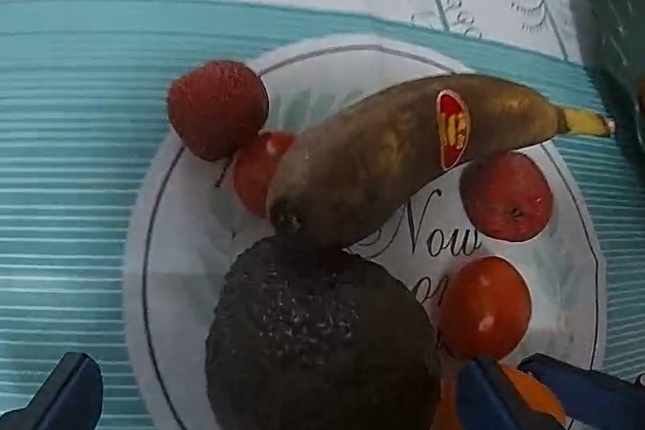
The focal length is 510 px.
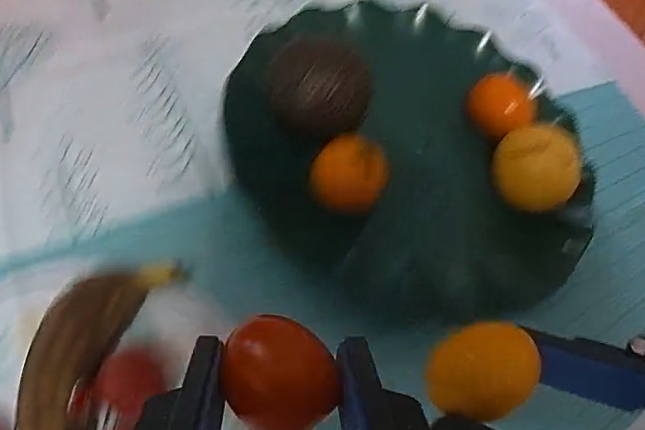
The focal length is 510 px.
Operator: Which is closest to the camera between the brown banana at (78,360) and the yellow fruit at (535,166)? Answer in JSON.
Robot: {"result": "brown banana"}
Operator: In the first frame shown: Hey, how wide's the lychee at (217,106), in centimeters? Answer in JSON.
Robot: {"result_cm": 3.1}
